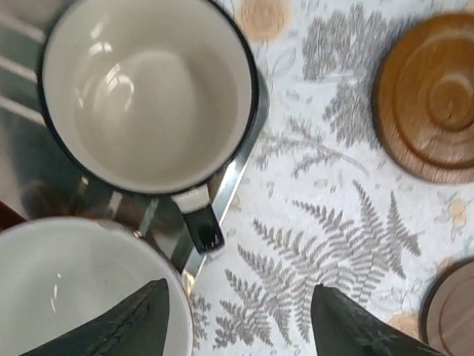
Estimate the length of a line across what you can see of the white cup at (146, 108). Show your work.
True size ~ 8.5 cm
Opposite edges: (39, 80), (246, 134)
Size in pixels = sqrt((246 - 39)**2 + (134 - 80)**2) = 214 px
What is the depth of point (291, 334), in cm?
30.3
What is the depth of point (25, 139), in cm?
26.3
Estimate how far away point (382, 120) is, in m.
0.280
